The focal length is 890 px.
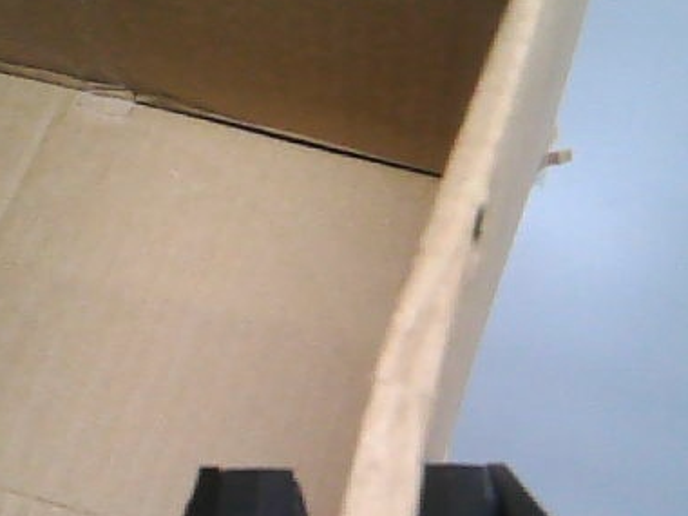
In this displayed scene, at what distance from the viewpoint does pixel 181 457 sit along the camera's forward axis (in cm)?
28.8

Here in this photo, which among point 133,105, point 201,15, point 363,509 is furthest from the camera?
point 133,105

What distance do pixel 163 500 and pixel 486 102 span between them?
20.8 centimetres

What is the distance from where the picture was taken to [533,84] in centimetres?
13.5

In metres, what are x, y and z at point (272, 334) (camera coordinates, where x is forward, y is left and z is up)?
(0.307, 0.025, -0.026)

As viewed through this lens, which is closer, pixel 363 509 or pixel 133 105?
pixel 363 509

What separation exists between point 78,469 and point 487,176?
0.222 meters

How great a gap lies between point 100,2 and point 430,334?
23.0 cm

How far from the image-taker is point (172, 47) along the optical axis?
30.0cm

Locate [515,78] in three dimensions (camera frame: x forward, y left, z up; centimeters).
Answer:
(11.6, -2.2, 2.3)

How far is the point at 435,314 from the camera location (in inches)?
3.96

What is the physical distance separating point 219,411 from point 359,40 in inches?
4.94

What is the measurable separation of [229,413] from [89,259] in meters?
0.079

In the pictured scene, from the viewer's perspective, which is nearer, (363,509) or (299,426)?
(363,509)

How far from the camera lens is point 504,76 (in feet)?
0.379

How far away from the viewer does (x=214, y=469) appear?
0.105m

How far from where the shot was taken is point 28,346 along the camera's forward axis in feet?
1.013

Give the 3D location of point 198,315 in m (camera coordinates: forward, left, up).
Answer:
(0.309, 0.050, -0.020)

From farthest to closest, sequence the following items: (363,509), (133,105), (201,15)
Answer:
(133,105) > (201,15) > (363,509)

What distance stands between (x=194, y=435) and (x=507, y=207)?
16.5cm

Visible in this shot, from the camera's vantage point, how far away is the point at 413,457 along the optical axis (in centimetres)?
9.2

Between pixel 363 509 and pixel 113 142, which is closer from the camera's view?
pixel 363 509

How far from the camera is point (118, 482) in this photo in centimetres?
28.6
